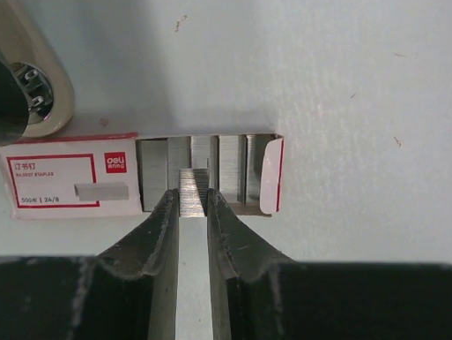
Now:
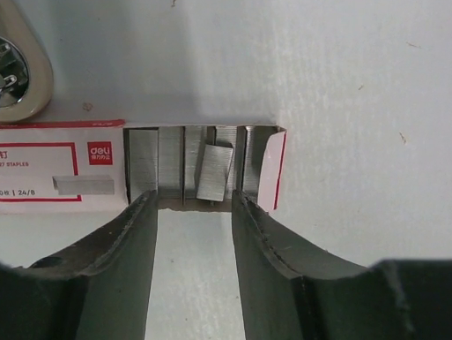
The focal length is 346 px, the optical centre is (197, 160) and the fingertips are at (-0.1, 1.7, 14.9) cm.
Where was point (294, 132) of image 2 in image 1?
[292, 139]
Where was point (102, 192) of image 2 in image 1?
[118, 198]
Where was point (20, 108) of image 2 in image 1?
[46, 124]
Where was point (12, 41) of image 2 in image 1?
[40, 68]
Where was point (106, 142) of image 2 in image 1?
[120, 153]
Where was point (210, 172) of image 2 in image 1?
[214, 178]
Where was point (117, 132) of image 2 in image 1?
[130, 144]
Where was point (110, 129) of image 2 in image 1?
[124, 141]
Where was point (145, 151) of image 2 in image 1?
[156, 160]
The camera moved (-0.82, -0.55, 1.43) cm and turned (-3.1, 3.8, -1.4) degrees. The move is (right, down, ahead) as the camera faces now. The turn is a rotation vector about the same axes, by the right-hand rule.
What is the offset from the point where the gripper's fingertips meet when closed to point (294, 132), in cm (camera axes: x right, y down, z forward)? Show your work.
Same point in image 1: (292, 139)
Lens distortion: small
Without the rotation = (292, 139) rotated by (3.1, -3.8, 1.4) degrees = (269, 123)
Parallax in x = 269 - 294 = -25 px
Pixels from centre = 269 - 197 = 72 px
Depth = (focal length * move right - pixels from centre * move ahead) / parallax = (346 * (-0.82) - 72 * 1.43) / (-25) = (-283.72 - 102.96) / (-25) = -386.68 / (-25) = 15.5 cm
Right of the camera = (x - centre x) * depth / focal length = (294 - 197) * 15.5 / 346 = 4.3 cm
Down from the camera = (y - centre y) * depth / focal length = (132 - 160) * 15.5 / 346 = -1.3 cm
Offset = (right, down, depth) - fingertips = (4.3, -1.3, 15.5) - (-0.1, 1.7, 14.9) = (4.4, -3.0, 0.6) cm
Would closing now pinch that exact spot? no
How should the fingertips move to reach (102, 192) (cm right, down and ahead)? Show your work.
Same point in image 1: (118, 198)
Lens distortion: small
Without the rotation = (118, 198) rotated by (3.1, -3.8, 1.4) degrees = (93, 177)
Parallax in y = 177 - 192 = -15 px
Pixels from centre = 177 - 160 = 17 px
Depth = (focal length * move down - pixels from centre * move ahead) / parallax = (346 * (-0.55) - 17 * 1.43) / (-15) = (-190.3 - 24.31) / (-15) = -214.61 / (-15) = 14.3 cm
Right of the camera = (x - centre x) * depth / focal length = (102 - 197) * 14.3 / 346 = -3.9 cm
Down from the camera = (y - centre y) * depth / focal length = (192 - 160) * 14.3 / 346 = 1.3 cm
Offset = (right, down, depth) - fingertips = (-3.9, 1.3, 14.3) - (-0.1, 1.7, 14.9) = (-3.8, -0.4, -0.6) cm
Would closing now pinch that exact spot? maybe
